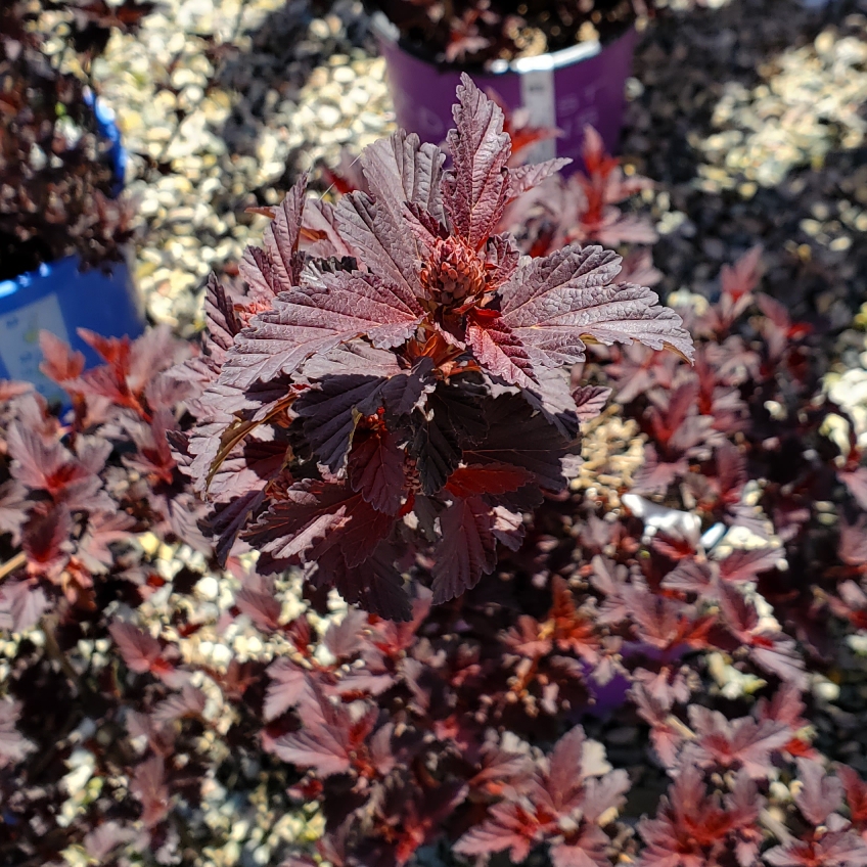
does the nursery pot rim at (501, 64) exceed 110 inches in distance from the camera
No
does pixel (856, 574) exceed 90 inches in distance from the camera
No
does the purple plant pot at (517, 87) exceed 20 inches in distance from the camera
Yes
does pixel (517, 311) exceed 20 inches in distance from the camera
Yes
does pixel (343, 355) exceed 50 inches in distance from the camera
No
does pixel (590, 93) exceed 100 inches in distance from the camera
No
